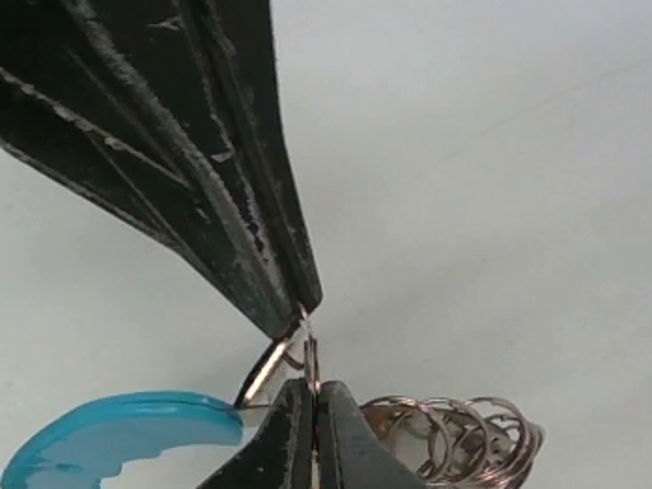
For this image, determine the depth of the bright blue strap near (116,437). Answer in cm.

16.6

The bright blue strap near (116,437) from the spot at pixel (92,338), distance? Answer in cm.

26.7

Estimate how far the spot at pixel (212,342) lies from the spot at pixel (454,137) in the physical scene. Answer in cm.

23.7

what is distance of the spot at pixel (51,236) to the camera
Answer in cm.

45.1

What's the range from the camera to the spot at pixel (454,137)? Answer in cm.

53.9

